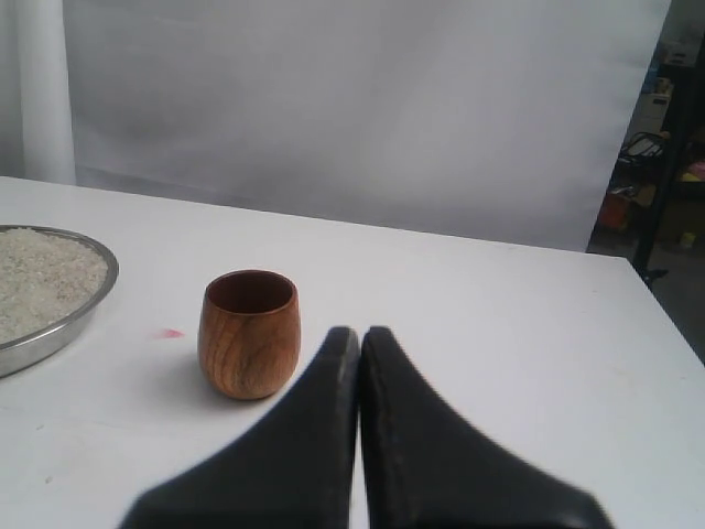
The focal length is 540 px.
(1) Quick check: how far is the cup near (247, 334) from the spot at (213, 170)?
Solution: 0.55 metres
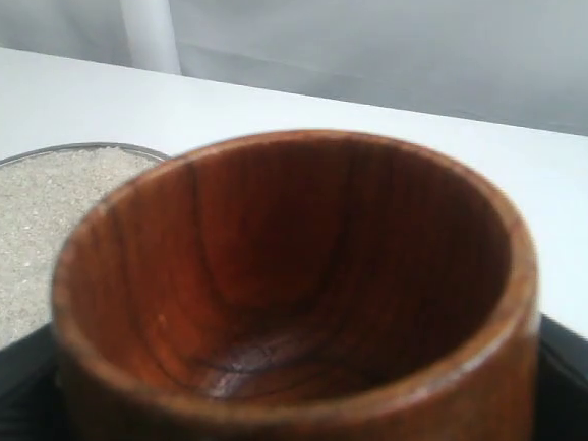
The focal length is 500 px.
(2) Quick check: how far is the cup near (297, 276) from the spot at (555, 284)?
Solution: 0.30 metres
